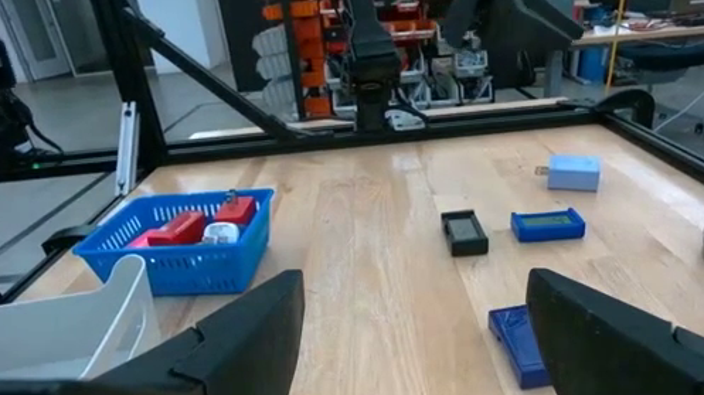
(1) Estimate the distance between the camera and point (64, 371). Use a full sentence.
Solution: Judging by eye, point (64, 371) is 33.6 centimetres from the camera.
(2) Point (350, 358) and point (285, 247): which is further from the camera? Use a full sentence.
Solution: Comparing point (350, 358) with point (285, 247), the object at greater depth is point (285, 247).
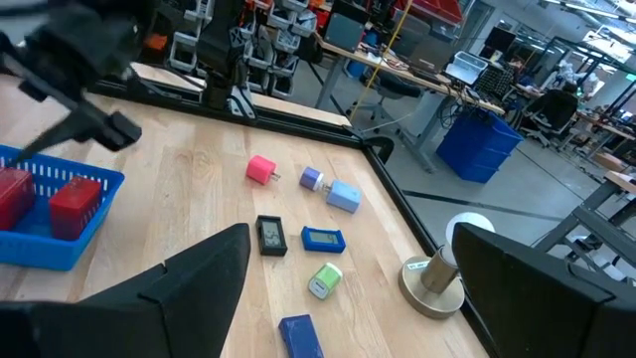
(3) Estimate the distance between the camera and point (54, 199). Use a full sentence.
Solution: Judging by eye, point (54, 199) is 30.6 centimetres from the camera.
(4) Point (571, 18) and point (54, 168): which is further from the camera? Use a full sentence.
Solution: Comparing point (571, 18) with point (54, 168), the object at greater depth is point (571, 18).
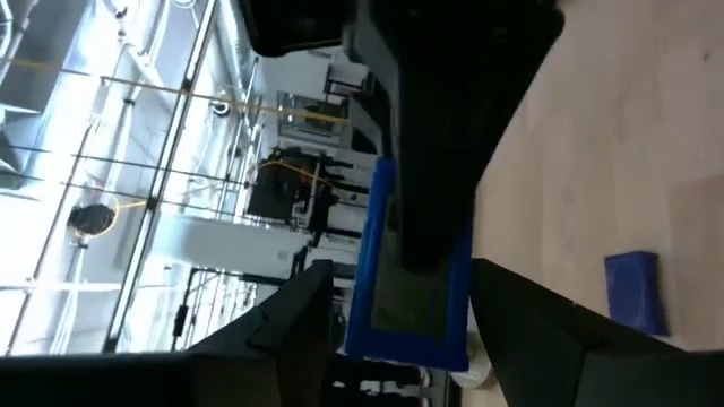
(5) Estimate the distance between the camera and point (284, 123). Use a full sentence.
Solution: Judging by eye, point (284, 123) is 517.1 centimetres from the camera.
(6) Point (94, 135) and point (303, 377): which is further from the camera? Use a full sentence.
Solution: Comparing point (94, 135) with point (303, 377), the object at greater depth is point (94, 135).
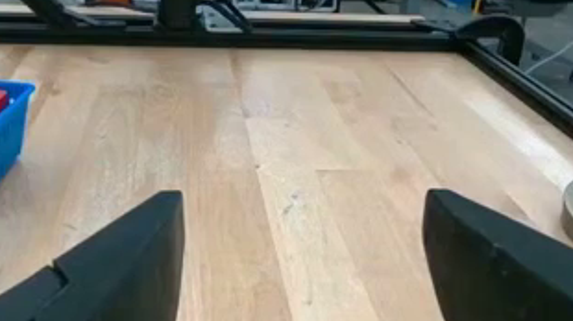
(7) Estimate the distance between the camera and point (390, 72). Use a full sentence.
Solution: Judging by eye, point (390, 72) is 69.1 centimetres from the camera.
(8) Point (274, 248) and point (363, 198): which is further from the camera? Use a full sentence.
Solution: Comparing point (274, 248) with point (363, 198), the object at greater depth is point (363, 198).
